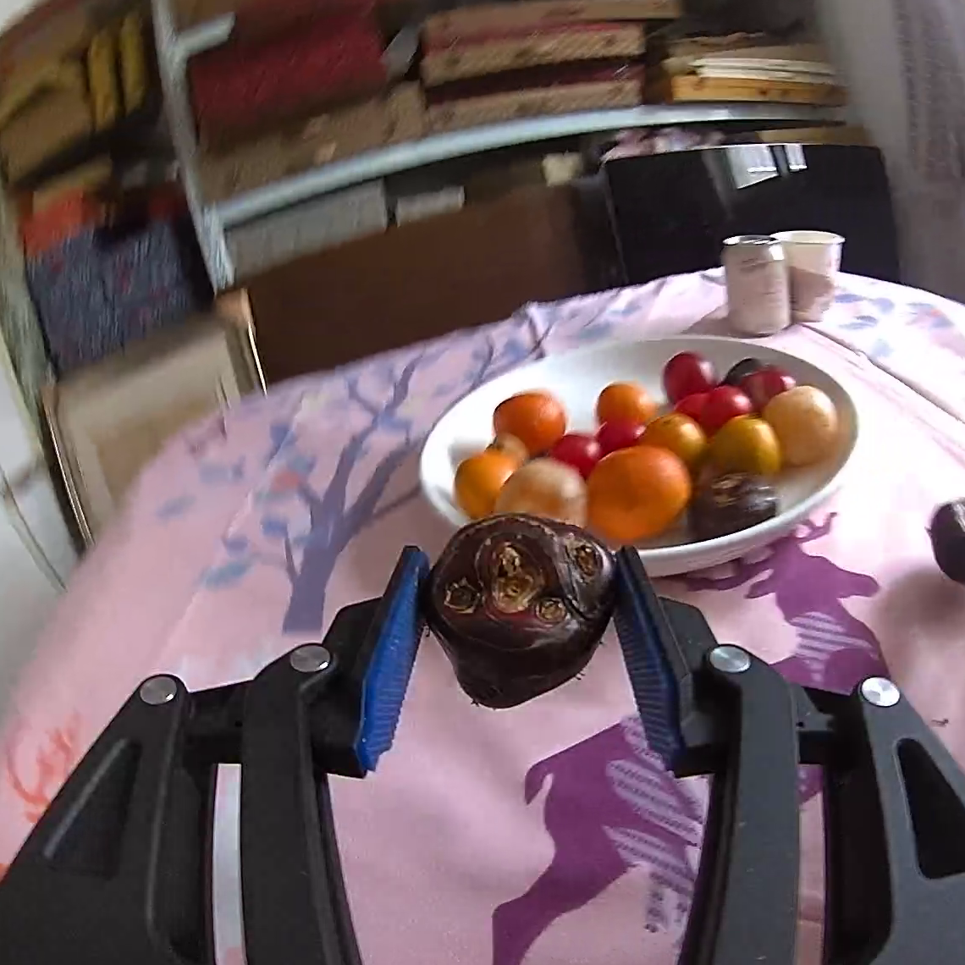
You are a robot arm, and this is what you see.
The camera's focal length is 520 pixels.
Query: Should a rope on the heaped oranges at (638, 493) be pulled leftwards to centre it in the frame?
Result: Yes.
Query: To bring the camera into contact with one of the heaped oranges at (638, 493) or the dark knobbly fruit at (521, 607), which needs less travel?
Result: The dark knobbly fruit.
